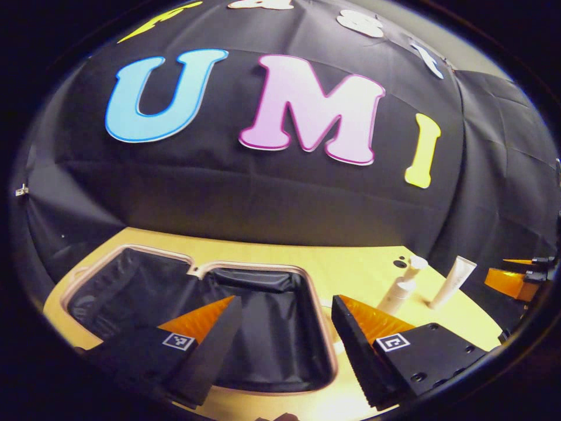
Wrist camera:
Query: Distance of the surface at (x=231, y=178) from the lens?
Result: 44.0 centimeters
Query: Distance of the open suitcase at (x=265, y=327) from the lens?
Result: 27.2 centimeters
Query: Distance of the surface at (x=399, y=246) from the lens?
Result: 63.0 centimeters
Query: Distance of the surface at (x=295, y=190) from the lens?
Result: 47.5 centimeters
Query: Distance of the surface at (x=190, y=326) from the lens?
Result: 8.2 centimeters
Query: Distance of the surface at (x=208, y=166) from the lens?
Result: 41.8 centimeters
